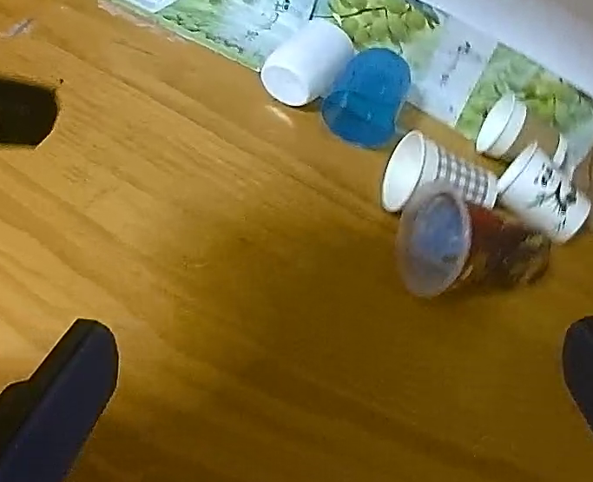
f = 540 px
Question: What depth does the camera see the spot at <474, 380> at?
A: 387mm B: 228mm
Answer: A

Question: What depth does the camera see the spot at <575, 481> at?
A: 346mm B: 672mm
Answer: A

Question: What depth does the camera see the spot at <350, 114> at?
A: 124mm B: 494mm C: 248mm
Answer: B

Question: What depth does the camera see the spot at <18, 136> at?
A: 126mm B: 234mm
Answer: A

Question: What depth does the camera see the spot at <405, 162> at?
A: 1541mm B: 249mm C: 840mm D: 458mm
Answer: D

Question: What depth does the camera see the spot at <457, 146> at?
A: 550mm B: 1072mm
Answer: A

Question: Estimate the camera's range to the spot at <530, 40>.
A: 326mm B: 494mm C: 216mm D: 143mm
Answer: B

